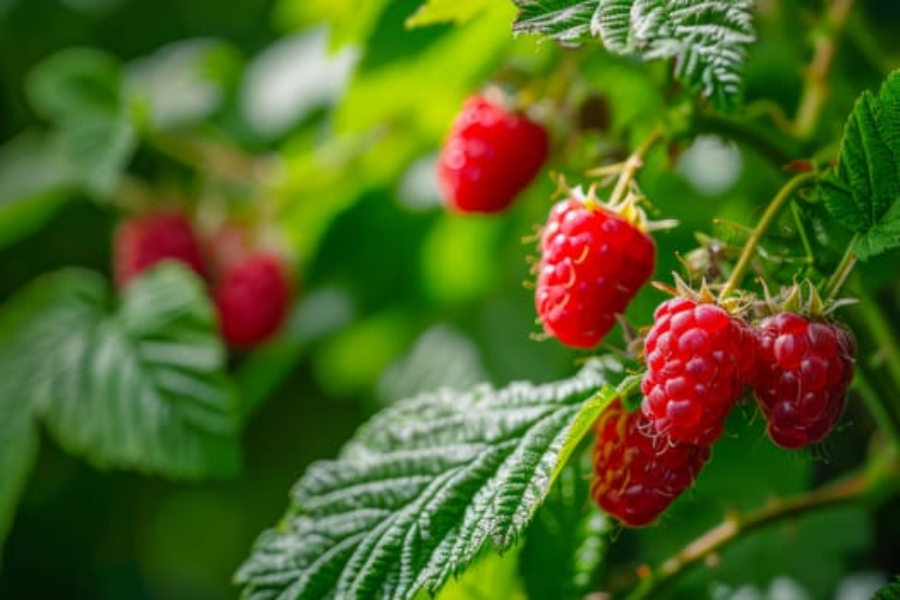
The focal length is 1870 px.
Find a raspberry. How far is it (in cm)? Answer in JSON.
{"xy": [588, 271], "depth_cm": 30.9}
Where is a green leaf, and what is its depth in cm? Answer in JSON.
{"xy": [86, 114], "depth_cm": 52.4}
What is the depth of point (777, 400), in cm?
28.6
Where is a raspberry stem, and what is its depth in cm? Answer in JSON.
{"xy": [763, 230], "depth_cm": 29.8}
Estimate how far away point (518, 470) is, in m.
0.31
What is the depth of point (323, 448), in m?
0.62
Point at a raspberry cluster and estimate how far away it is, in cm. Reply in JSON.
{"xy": [708, 393], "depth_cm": 28.1}
